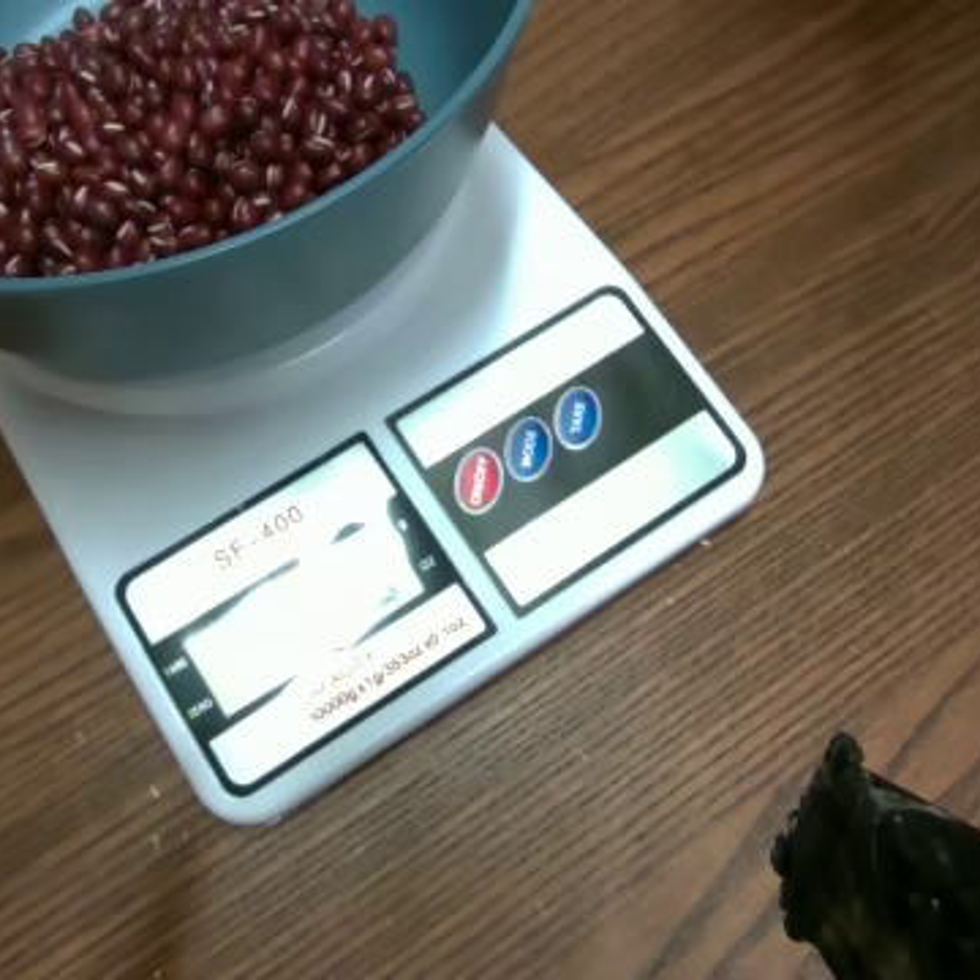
Pushing it toward the image centre, which direction does the display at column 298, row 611 go: left or right?
(A) left
(B) right
Answer: B
Was the camera aimed too far right to have the display centred?
(A) yes
(B) no
Answer: A
